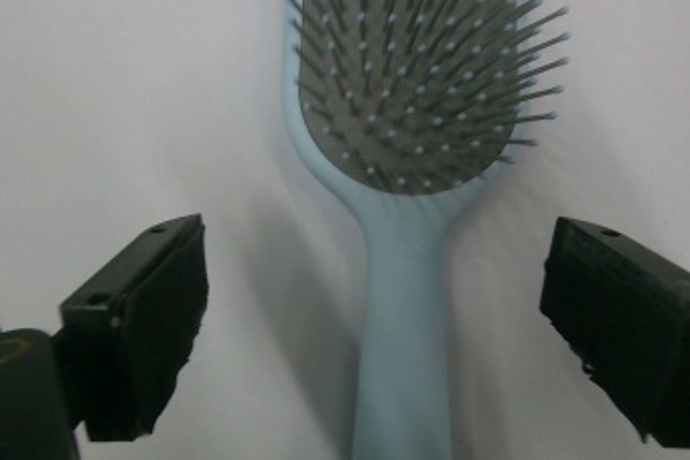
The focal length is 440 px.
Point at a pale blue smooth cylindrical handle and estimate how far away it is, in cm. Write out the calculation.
Location: (404, 396)
Edge pixels: (362, 342), (445, 342)
Size in the image = 445 - 362 = 83 px
Real size: about 2.4 cm
Distance = focal length * real size / size in the image = 440 * 2.4 / 83 = 12.7 cm
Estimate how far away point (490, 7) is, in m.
0.116
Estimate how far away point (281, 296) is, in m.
0.138
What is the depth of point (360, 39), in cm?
11.6
